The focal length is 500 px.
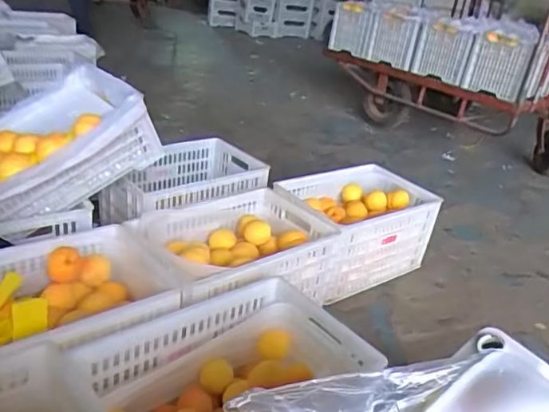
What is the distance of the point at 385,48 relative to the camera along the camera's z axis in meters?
2.493

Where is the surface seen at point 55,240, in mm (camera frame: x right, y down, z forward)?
(-500, 79, 1144)

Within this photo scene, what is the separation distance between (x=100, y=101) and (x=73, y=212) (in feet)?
1.150

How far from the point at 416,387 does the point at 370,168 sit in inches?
50.06

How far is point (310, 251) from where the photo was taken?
4.047 ft

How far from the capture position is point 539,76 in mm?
2145

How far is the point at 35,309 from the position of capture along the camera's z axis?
35.71 inches

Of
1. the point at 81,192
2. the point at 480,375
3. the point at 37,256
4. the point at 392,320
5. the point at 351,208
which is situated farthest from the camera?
the point at 351,208

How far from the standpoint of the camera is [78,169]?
1.235 metres

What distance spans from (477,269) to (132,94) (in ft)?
3.949

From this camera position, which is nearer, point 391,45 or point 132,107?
point 132,107

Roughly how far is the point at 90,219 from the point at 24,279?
220 mm

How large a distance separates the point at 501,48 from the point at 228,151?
1281mm

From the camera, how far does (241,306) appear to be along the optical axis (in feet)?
3.350

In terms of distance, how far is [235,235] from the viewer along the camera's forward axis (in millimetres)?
1388

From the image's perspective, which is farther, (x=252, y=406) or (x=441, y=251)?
(x=441, y=251)

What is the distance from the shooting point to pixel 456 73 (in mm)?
2430

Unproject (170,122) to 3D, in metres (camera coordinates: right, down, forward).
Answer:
(-0.543, -0.435, 2.615)

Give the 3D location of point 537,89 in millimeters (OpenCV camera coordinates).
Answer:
(1158, -511, 2207)

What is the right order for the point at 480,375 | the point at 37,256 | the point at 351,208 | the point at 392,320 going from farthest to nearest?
the point at 351,208 > the point at 392,320 > the point at 37,256 > the point at 480,375

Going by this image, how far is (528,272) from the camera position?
1.645 meters

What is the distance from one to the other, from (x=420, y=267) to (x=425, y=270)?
0.067 feet
